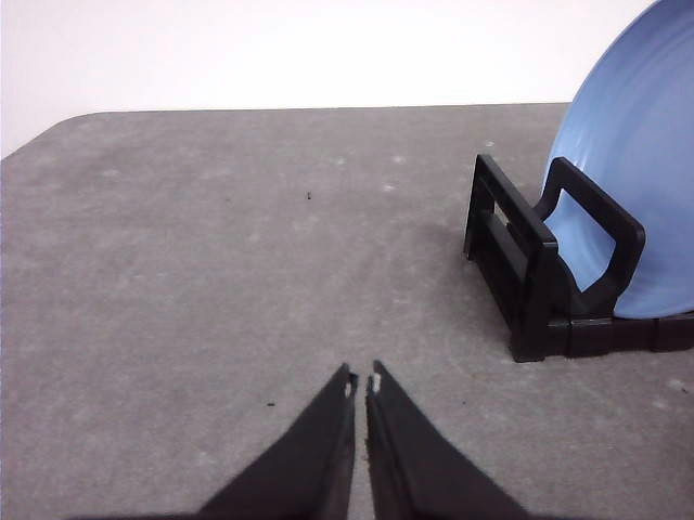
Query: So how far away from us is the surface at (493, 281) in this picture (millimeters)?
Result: Roughly 331mm from the viewpoint.
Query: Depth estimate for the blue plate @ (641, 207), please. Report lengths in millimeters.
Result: It's roughly 313mm from the lens.
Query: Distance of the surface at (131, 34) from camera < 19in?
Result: no
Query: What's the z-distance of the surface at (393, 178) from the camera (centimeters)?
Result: Approximately 50.0cm.
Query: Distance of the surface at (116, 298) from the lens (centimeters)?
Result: The surface at (116, 298) sits about 33.9cm away.
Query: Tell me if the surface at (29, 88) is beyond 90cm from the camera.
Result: no
